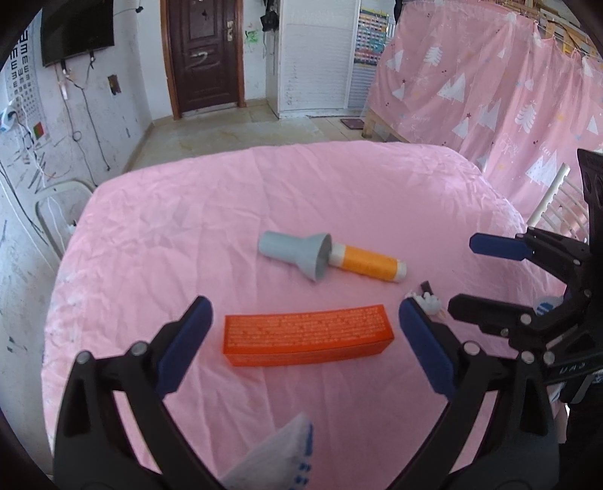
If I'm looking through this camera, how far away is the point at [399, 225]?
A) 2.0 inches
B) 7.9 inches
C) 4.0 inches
B)
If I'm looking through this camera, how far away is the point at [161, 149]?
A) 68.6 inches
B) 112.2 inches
A)
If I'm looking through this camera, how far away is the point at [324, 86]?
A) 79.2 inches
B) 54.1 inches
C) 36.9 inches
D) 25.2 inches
A)
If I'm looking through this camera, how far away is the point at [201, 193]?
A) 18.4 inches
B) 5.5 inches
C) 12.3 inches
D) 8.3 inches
D)
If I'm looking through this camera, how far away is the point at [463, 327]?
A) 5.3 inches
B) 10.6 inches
A)
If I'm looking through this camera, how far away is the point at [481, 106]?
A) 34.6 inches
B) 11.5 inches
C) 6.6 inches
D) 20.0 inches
A)
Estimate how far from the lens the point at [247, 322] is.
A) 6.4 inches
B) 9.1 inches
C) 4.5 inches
C)
